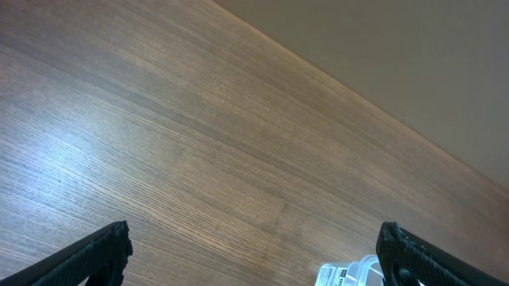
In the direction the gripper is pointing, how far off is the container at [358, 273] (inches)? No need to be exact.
5 inches along the approach axis.
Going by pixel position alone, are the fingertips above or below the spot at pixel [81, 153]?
In the 2D image, the fingertips are below the spot at pixel [81, 153].
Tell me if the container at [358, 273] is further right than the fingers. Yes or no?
yes
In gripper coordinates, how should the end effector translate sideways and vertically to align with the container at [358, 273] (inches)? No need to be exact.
You'd move 4 inches to the right and 7 inches down.
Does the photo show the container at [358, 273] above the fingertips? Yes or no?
No.
